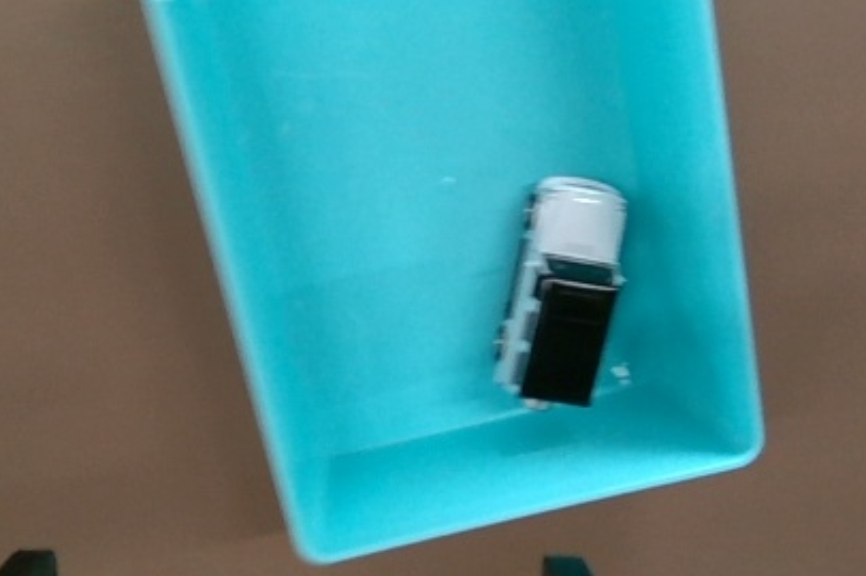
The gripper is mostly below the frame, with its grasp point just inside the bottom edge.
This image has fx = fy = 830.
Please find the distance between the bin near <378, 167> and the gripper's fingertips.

Approx. 34 cm

